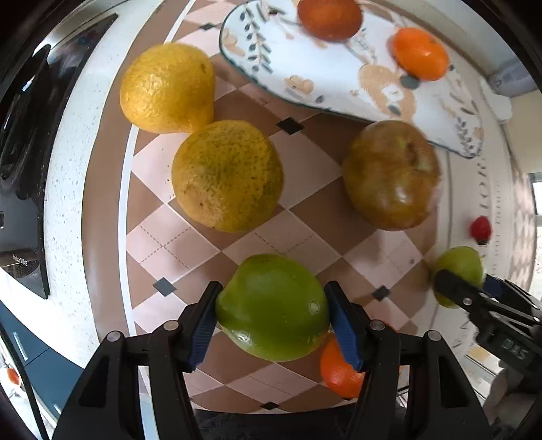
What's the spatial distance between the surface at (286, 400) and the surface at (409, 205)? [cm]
19 centimetres

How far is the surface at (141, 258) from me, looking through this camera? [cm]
It's about 13 centimetres away.

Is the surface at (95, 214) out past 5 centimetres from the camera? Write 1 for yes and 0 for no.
1

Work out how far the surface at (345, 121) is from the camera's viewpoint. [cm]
Estimated at 14 centimetres.

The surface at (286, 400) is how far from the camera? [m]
0.15 metres or so.

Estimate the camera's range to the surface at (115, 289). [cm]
Maybe 13 centimetres.

